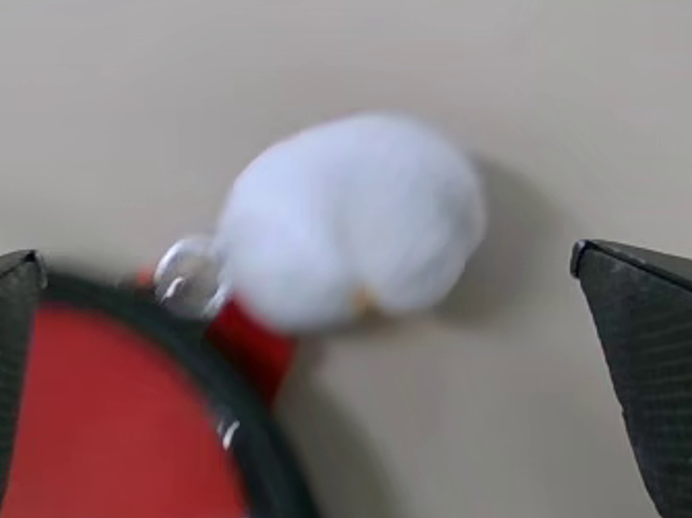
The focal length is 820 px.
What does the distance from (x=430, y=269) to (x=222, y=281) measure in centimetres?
5.5

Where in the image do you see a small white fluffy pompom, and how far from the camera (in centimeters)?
[352,217], 20.1 centimeters

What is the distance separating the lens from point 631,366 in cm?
9.9

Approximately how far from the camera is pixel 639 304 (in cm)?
9.8

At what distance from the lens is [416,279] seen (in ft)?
0.656

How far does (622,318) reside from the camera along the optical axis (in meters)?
0.102

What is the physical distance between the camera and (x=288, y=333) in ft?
0.681

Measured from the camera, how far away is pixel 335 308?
7.97 inches

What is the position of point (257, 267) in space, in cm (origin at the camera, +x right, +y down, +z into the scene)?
(-2.3, 0.2, 20.5)

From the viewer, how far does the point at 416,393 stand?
0.207 m

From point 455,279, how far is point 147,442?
3.35 inches

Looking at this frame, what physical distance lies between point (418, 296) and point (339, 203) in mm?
29

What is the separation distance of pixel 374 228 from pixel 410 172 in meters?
0.017

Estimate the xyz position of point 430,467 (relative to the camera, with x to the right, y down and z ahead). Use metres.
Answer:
(0.019, 0.048, 0.197)

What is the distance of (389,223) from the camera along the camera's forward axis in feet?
0.656
